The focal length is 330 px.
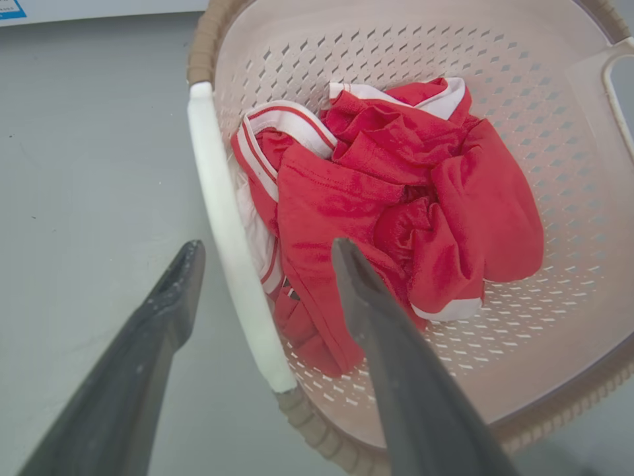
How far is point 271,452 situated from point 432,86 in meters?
0.331

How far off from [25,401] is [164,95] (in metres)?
0.263

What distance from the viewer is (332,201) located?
0.237 metres

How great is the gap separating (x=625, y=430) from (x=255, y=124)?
506 millimetres

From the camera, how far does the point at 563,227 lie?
0.282 m

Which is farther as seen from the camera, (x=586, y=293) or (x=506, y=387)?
(x=586, y=293)

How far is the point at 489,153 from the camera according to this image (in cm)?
27.4

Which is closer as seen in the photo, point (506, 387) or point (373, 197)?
point (506, 387)

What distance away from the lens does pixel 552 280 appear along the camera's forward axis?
0.895 feet

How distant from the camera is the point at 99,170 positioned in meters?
0.240

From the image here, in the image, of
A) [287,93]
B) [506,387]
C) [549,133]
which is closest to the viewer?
[506,387]

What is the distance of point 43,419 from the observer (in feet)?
0.687

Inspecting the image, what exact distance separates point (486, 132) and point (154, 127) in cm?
28.2

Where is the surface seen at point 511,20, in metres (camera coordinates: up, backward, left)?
(0.155, -0.236, -0.139)

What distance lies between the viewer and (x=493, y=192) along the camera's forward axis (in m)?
0.262

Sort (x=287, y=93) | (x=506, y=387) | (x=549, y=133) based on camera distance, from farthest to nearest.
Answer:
1. (x=549, y=133)
2. (x=287, y=93)
3. (x=506, y=387)

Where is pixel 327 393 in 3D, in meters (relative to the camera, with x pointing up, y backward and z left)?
(-0.092, -0.196, -0.006)

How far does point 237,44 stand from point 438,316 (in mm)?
219

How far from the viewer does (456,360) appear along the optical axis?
22.3 cm

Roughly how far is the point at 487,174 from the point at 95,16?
0.332m

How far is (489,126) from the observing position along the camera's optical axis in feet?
0.961

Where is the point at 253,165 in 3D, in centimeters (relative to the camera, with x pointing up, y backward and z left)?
(5.4, -23.6, 4.7)

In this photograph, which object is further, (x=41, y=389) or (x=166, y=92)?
(x=166, y=92)
